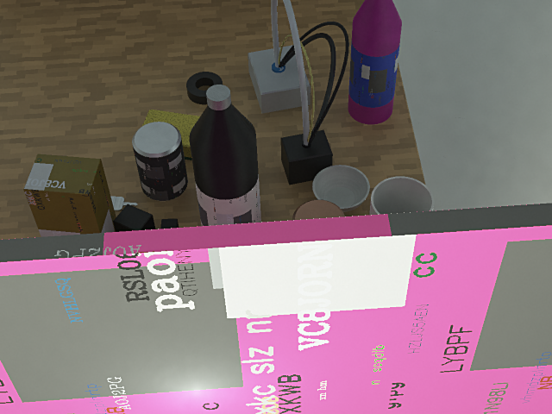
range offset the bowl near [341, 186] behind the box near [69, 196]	19 centimeters
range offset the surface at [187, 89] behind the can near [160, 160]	21 centimeters
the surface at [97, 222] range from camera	126 centimeters
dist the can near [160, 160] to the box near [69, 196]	17 centimeters
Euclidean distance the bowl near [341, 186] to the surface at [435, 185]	115 centimeters
